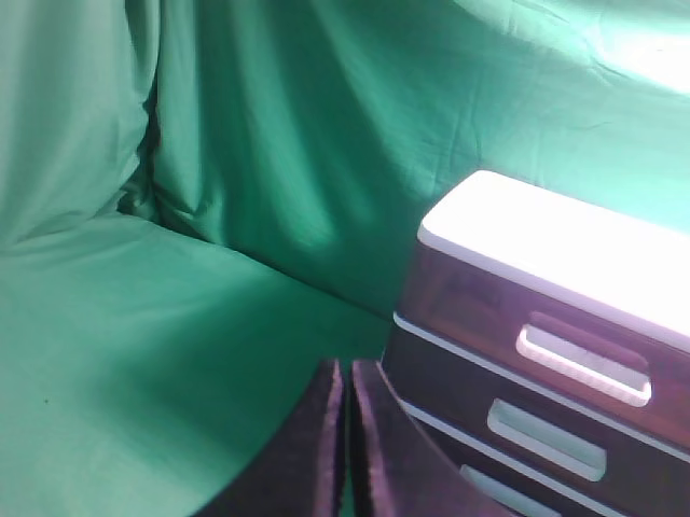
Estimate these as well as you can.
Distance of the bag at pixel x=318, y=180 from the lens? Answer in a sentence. I can't find the bag in this picture.
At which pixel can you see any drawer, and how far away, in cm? x=562, y=323, 44.1 cm
